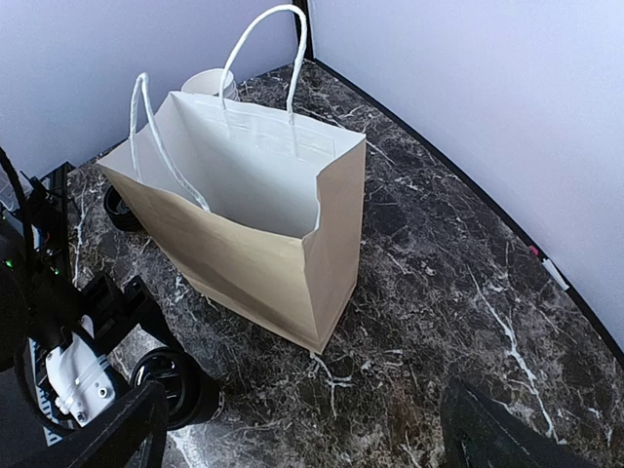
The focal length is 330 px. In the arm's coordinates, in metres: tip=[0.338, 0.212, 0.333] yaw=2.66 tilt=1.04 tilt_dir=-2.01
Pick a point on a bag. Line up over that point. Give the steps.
Bag: at (246, 190)
Spot straight below the gripper: (325, 425)
Offset right in the image ≈ -0.081 m
Offset up in the image ≈ 0.249 m
Image right, in the arm's axes = (cos(yaw), sin(yaw)) = (cos(2.66), sin(2.66)) = (-0.886, 0.463)
Image up, in the arm's axes = (-sin(yaw), cos(yaw)) = (-0.463, -0.886)
Move = offset right · image right + offset up · image up = -0.081 · (-0.886, 0.463) + 0.249 · (-0.463, -0.886) = (-0.044, -0.258) m
New position = tip + move = (0.338, 0.212) + (-0.044, -0.258) = (0.294, -0.046) m
Length of the move = √((-0.044)² + (-0.258)²) = 0.262 m
Lined up before moving (within 0.02 m)? 0.262 ≥ 0.02, so no
